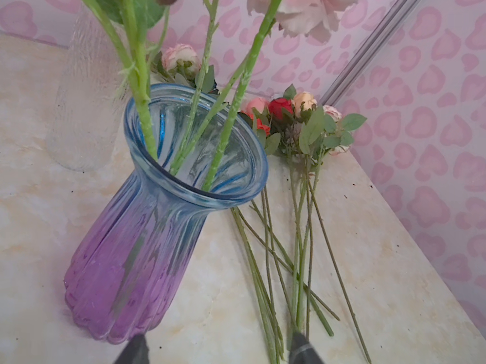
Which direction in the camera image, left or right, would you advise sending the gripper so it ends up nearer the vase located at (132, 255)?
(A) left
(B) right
A
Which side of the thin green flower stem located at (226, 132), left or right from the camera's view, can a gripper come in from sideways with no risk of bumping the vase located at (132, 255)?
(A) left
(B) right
B
